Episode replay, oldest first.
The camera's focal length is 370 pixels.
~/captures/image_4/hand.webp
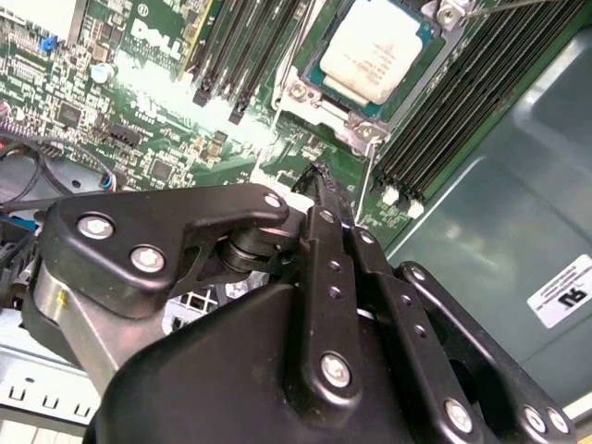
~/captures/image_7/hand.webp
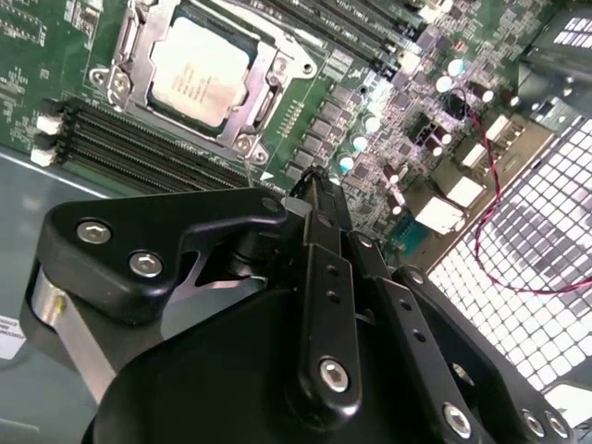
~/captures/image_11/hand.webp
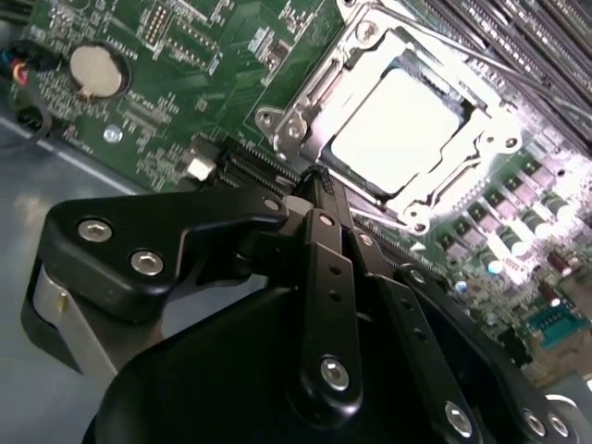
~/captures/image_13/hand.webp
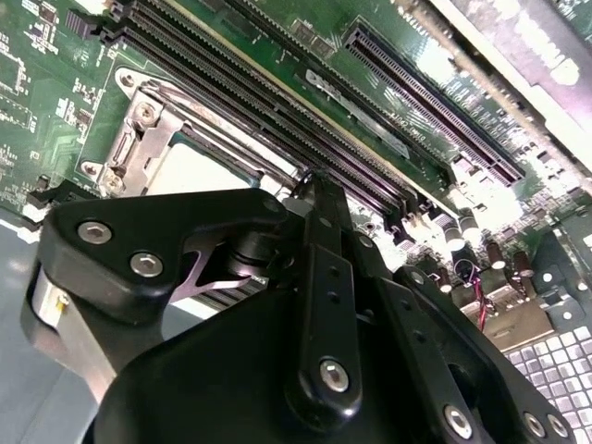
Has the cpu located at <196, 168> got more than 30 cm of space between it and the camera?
No.

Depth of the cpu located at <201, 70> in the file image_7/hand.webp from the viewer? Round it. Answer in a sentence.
I'd estimate 18 cm.

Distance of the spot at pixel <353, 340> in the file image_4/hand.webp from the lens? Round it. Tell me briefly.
Around 7 cm.

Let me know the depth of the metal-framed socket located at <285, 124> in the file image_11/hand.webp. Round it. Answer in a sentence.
Its depth is about 16 cm.

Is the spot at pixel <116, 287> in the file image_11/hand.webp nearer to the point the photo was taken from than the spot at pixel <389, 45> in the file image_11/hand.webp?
Yes.

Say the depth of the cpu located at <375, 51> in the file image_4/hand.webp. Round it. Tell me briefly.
About 19 cm.

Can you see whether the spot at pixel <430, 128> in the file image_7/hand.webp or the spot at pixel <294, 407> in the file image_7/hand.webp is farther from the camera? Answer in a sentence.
It's the spot at pixel <430, 128> in the file image_7/hand.webp.

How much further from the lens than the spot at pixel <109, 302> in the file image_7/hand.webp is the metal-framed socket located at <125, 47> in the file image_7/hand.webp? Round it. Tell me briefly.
By about 11 cm.

